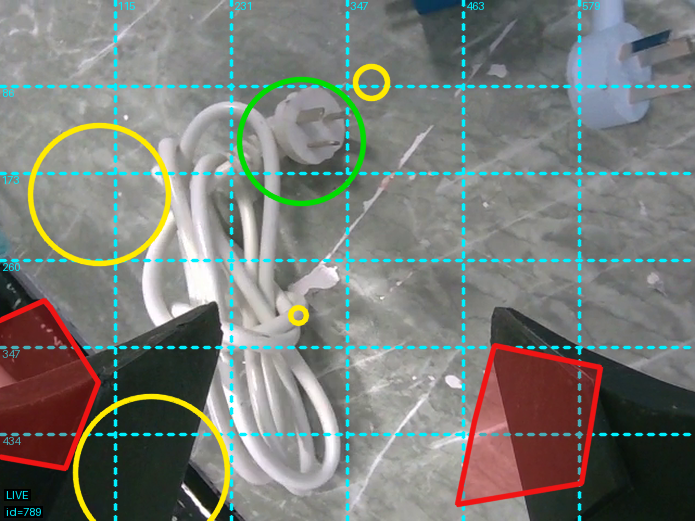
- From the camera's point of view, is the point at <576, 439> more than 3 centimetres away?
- yes
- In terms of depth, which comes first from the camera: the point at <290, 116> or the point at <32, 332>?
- the point at <290, 116>
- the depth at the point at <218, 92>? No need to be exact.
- 26 centimetres
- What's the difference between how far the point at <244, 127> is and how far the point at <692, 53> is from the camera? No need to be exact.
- 7 centimetres
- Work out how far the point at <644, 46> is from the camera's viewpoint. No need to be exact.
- 17 centimetres
